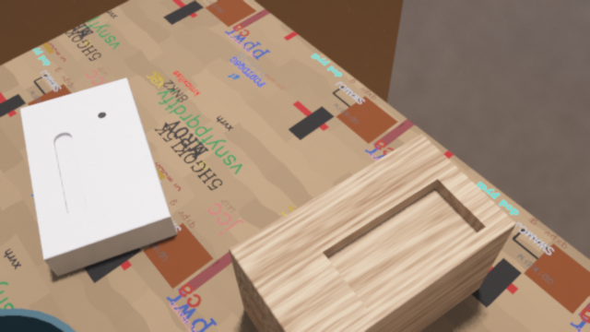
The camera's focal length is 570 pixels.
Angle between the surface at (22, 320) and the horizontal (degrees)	80 deg
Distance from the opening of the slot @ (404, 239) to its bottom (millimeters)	8 millimetres
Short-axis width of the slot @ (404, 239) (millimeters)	34 millimetres
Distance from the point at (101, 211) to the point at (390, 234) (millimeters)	176 millimetres
